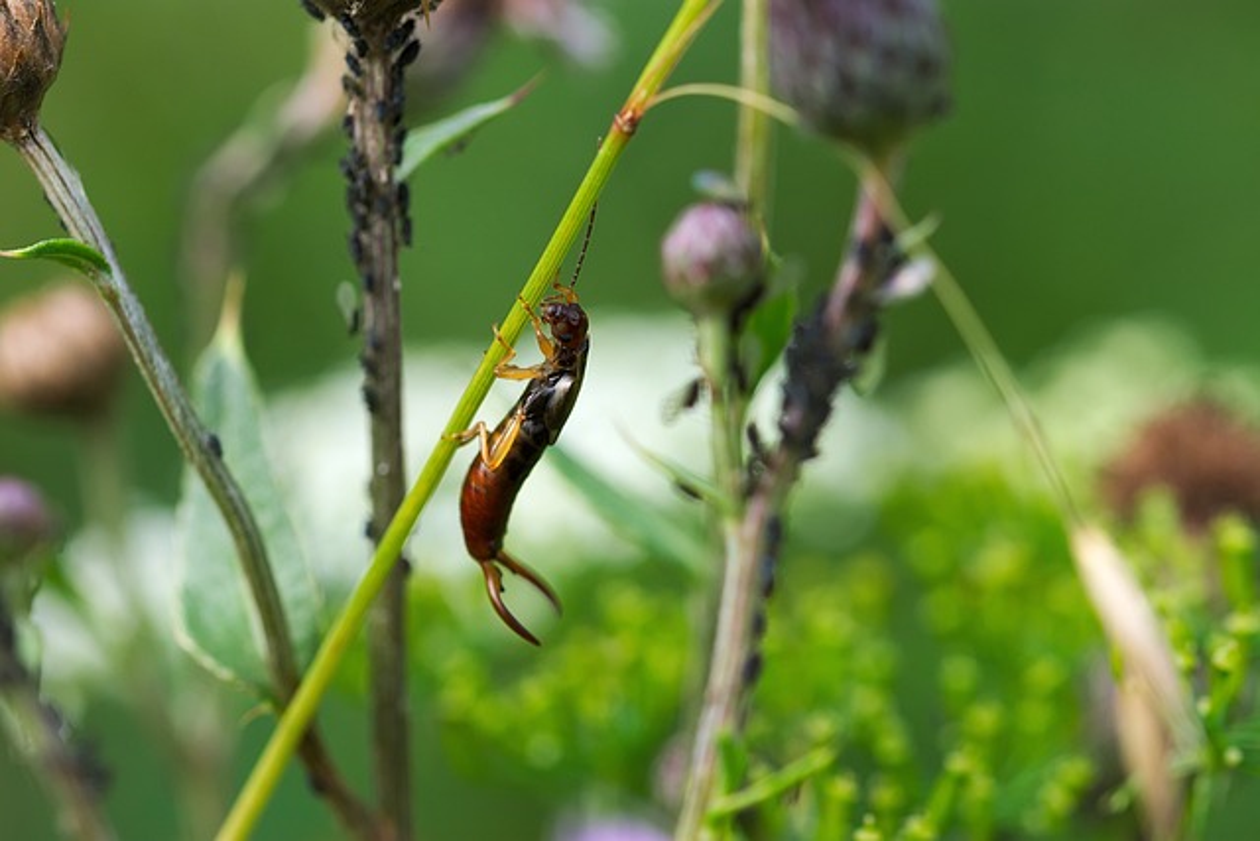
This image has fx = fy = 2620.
> What's your best estimate of how long the green leaf at (211, 542) is? [m] Number only.
0.018
> Need depth of the purple flower bud at (711, 258) from the camera. [m] Number only.
0.126
